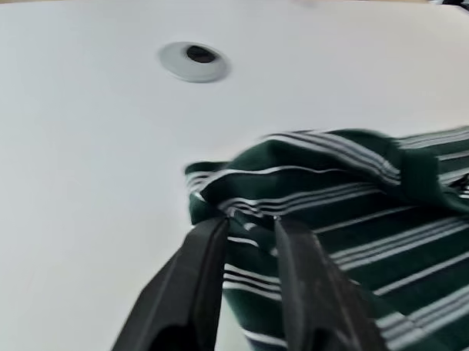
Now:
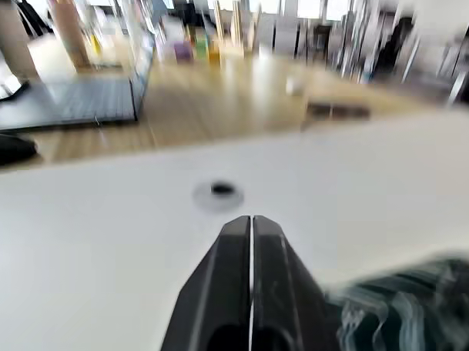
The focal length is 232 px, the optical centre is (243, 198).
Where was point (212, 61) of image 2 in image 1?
out of view
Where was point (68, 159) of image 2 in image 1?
out of view
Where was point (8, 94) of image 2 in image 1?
out of view
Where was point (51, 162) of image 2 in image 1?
out of view
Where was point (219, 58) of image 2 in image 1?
out of view
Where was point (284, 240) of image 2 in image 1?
on the gripper
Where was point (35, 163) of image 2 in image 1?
out of view
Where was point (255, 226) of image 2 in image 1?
on the gripper
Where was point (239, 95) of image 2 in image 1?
out of view
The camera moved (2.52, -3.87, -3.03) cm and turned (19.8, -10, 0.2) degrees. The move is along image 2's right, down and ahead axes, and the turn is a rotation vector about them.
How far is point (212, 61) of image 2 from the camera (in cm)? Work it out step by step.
Match in image 1: out of view, so can't triangulate
Depth by eye: about 83.9 cm
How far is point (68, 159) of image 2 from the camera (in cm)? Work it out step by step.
Match in image 1: out of view, so can't triangulate
Depth by eye: about 31.8 cm
